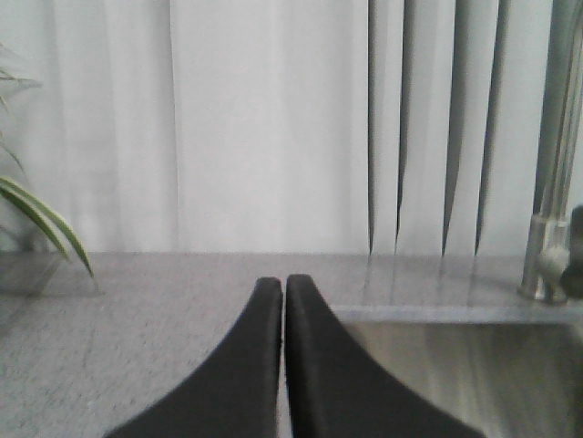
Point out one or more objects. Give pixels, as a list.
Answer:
- plant leaf (39,221)

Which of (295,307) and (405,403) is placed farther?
(295,307)

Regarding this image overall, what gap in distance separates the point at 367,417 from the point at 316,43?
1.927ft

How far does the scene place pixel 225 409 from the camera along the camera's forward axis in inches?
2.43

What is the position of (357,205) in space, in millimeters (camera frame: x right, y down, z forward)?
(108, 8, 637)

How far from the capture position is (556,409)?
50.1 cm

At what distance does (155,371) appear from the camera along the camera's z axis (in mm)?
360

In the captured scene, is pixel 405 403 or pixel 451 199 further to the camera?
pixel 451 199

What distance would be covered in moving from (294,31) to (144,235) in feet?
1.139

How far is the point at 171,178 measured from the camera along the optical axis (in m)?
0.620

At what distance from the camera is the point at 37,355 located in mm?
378

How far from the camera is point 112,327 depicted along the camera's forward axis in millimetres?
429

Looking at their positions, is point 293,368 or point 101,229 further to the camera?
point 101,229

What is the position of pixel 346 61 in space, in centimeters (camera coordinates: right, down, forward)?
(8.7, -18.6, 60.2)

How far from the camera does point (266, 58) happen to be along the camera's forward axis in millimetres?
596

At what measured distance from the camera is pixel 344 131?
2.037 ft

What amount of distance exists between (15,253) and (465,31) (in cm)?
67.7

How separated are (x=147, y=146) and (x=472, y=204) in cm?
46.4
